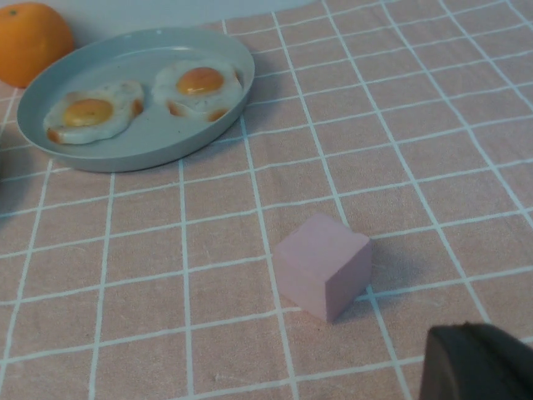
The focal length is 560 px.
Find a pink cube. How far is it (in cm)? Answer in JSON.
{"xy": [321, 264], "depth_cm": 25.8}
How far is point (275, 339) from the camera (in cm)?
27.5
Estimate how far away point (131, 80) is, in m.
0.47
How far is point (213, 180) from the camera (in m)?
0.37
